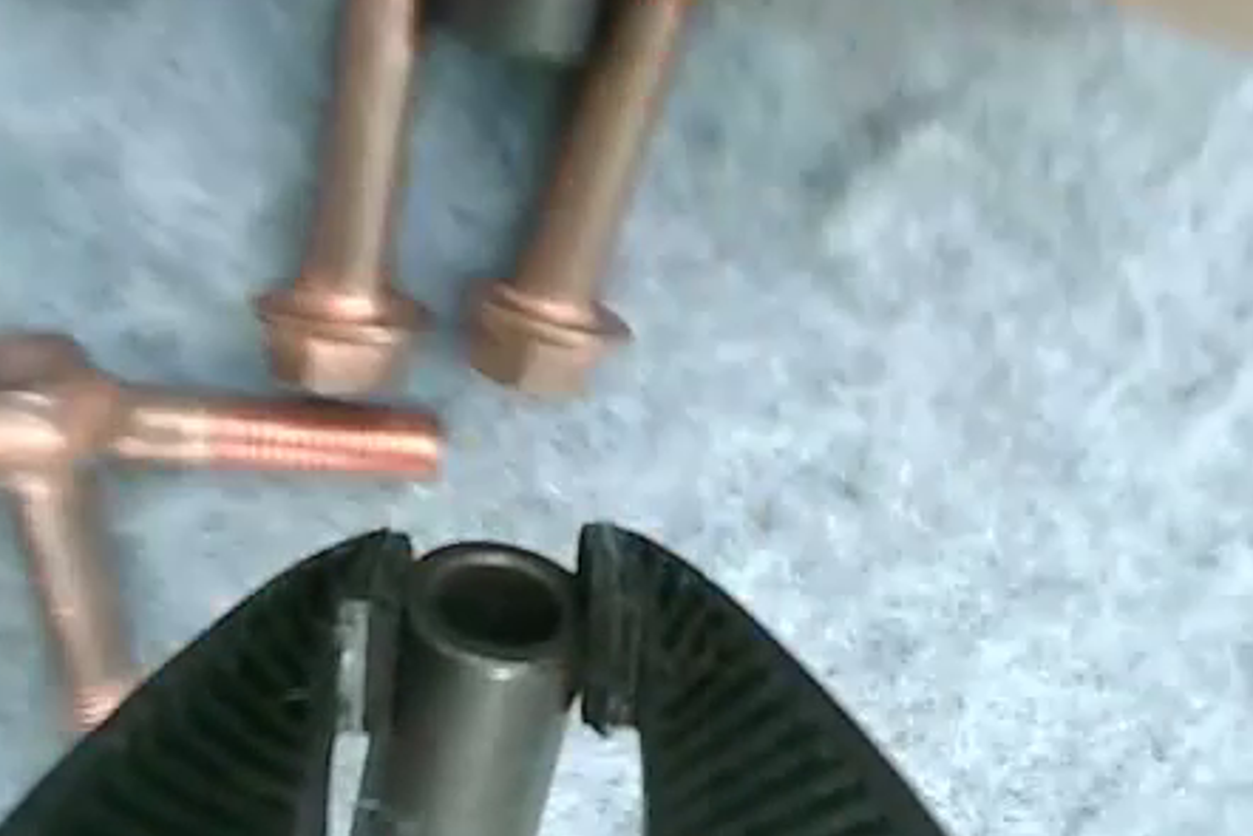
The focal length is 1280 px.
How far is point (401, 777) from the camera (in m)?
0.117
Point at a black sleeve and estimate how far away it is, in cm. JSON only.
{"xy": [457, 780], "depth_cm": 11.4}
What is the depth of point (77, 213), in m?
0.151
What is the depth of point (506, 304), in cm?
14.3
